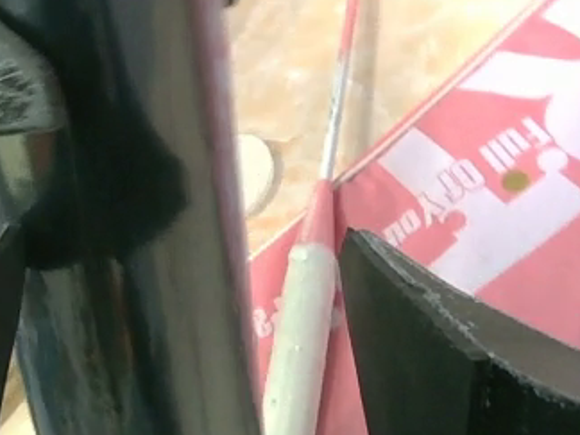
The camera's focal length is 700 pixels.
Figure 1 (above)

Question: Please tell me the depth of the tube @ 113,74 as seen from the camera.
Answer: The tube @ 113,74 sits about 12.7 cm away.

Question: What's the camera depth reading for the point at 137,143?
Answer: The depth is 13.5 cm.

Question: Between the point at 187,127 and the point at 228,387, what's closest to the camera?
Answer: The point at 187,127 is the nearer one.

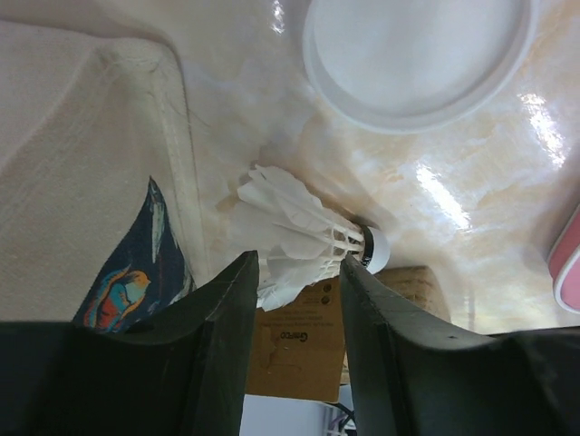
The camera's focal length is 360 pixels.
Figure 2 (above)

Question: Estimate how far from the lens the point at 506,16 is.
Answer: Looks like 10.1 cm.

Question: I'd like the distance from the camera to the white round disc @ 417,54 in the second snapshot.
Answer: That's 11.4 cm.

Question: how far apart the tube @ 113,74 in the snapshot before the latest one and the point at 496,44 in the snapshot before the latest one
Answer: Around 31.2 cm.

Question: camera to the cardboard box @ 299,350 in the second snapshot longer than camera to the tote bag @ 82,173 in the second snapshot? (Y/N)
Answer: Y

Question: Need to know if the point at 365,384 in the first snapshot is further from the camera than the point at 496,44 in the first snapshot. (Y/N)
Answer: N

